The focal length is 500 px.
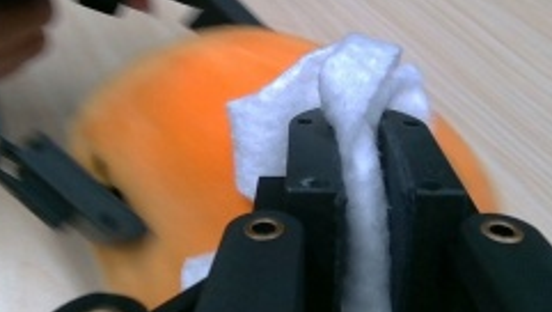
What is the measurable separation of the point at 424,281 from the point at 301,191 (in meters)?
0.023

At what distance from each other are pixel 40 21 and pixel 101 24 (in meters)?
0.123

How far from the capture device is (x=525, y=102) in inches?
11.21

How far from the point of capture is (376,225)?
86 mm

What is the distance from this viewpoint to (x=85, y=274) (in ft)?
0.693

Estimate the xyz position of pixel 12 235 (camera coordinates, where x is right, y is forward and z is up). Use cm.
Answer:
(-11.1, 22.0, -3.3)

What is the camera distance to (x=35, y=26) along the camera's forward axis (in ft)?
0.617

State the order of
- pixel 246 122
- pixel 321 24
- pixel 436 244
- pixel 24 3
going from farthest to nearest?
pixel 321 24
pixel 24 3
pixel 246 122
pixel 436 244

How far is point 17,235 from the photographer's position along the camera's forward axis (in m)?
0.220

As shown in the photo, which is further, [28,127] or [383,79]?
[28,127]

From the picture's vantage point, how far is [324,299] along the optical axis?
7.7cm

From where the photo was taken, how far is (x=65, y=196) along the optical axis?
12.8 centimetres

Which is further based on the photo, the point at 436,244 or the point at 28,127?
the point at 28,127

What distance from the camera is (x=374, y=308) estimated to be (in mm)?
83

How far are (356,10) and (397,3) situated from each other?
0.106 feet

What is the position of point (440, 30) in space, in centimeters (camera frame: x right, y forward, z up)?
(11.0, 32.1, 8.3)

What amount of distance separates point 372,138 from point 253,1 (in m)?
0.257

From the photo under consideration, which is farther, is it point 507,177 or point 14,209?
point 507,177

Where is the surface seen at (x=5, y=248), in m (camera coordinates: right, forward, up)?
(-0.112, 0.217, -0.038)

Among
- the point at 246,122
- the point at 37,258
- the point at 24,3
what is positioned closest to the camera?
the point at 246,122

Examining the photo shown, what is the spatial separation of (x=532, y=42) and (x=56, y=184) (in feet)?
1.011

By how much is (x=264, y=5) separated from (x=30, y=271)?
0.678ft

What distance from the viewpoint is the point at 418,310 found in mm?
76
